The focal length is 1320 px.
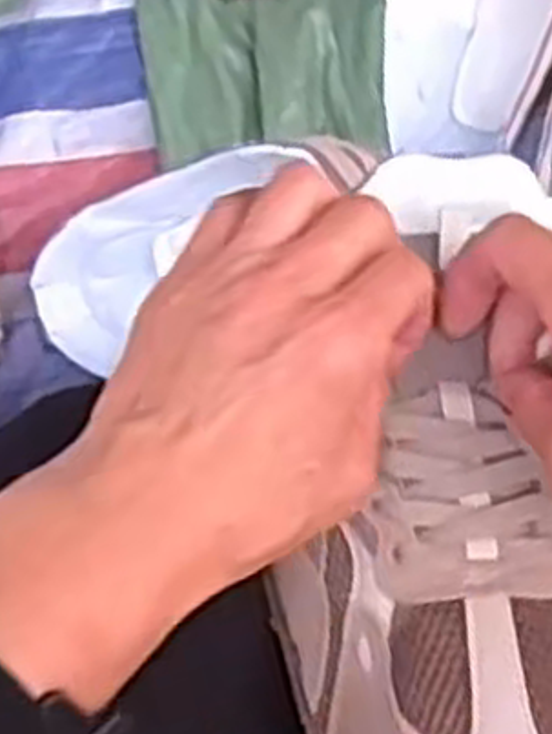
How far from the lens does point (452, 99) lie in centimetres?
86.9

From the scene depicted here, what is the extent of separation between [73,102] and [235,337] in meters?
0.58

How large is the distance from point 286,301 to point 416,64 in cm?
56.0

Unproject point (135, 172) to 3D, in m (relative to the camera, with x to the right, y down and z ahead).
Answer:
(-0.095, -0.133, 0.899)

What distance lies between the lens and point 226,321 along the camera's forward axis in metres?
0.37

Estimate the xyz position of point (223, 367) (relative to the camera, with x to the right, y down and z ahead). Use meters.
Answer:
(-0.014, 0.000, 0.368)

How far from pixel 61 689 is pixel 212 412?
78mm

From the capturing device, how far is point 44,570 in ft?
1.11

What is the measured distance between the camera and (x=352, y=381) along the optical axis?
37.4cm

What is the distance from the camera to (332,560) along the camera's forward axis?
1.466 ft

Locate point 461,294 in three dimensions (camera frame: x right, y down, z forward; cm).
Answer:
(6.1, -2.4, 43.1)

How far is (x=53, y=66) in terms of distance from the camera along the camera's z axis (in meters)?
0.91

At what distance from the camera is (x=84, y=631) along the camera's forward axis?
0.34m

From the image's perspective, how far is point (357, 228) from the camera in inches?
15.63

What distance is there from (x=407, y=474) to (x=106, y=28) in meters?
0.58

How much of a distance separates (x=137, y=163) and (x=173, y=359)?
1.797 ft

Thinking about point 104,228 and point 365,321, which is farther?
point 104,228

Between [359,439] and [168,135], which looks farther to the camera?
[168,135]

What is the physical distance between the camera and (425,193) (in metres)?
0.50

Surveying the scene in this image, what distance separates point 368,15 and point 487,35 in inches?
3.46
